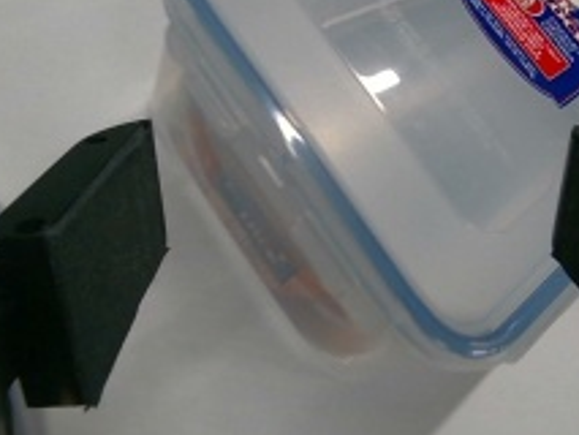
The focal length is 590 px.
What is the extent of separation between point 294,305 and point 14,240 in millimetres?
116

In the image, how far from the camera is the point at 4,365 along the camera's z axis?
70 millimetres

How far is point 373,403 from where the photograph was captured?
184 mm

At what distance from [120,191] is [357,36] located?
7.9cm

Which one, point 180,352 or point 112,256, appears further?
point 180,352

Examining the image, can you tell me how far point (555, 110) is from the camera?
6.20 inches

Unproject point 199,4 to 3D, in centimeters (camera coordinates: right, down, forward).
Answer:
(-2.1, -4.9, 13.4)

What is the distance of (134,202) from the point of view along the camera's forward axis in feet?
0.314

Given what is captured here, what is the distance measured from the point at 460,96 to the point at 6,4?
0.481 ft

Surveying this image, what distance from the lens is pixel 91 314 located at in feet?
0.268

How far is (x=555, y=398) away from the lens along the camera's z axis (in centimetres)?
21.0

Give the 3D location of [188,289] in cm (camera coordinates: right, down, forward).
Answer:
(-2.9, 2.1, 17.7)

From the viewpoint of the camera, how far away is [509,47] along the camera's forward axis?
0.159 metres

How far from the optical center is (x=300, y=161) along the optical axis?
129 millimetres

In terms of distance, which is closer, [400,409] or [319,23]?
[319,23]

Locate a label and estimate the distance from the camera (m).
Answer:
(536,20), 0.169 m

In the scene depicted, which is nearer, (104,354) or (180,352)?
(104,354)

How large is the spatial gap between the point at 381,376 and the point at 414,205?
0.077 metres
